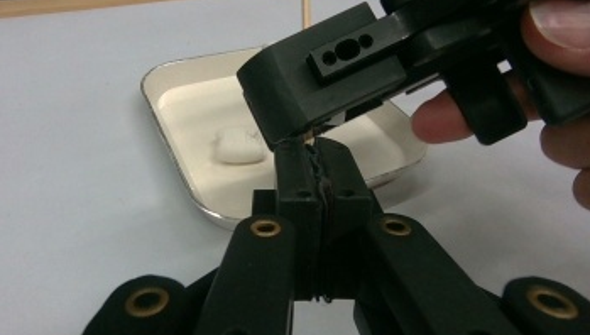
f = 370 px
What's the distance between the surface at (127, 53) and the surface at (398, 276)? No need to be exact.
About 296 mm

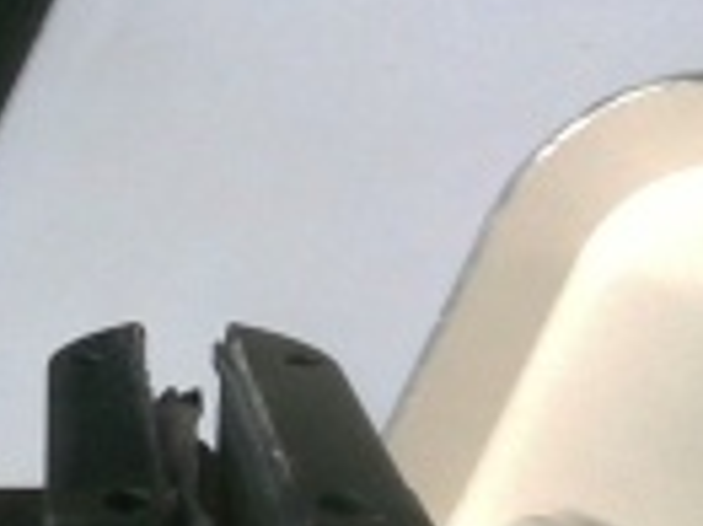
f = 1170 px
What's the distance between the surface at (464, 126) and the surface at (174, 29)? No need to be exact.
About 150 mm

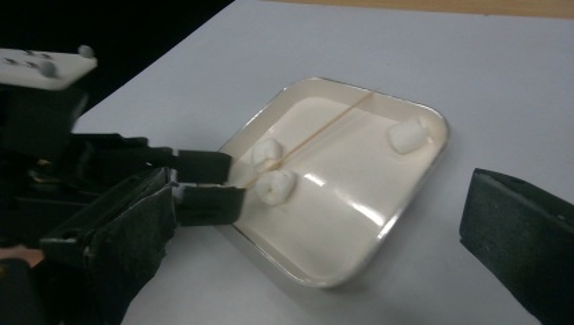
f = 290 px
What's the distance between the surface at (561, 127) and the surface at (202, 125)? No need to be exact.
About 294 mm

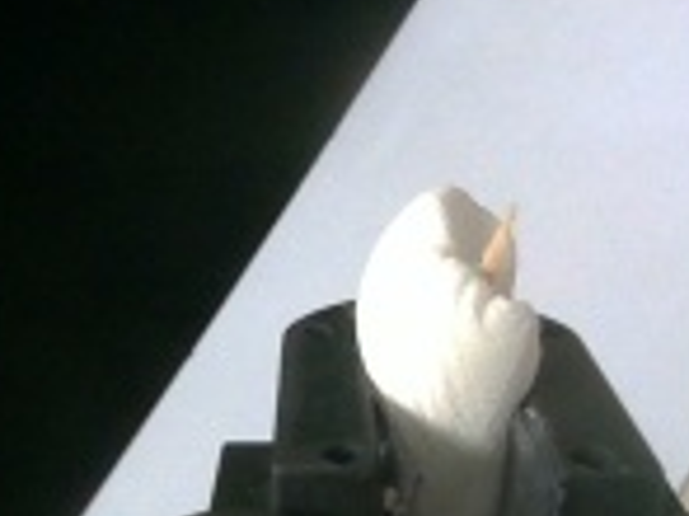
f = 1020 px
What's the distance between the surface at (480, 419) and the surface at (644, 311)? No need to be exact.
About 204 mm

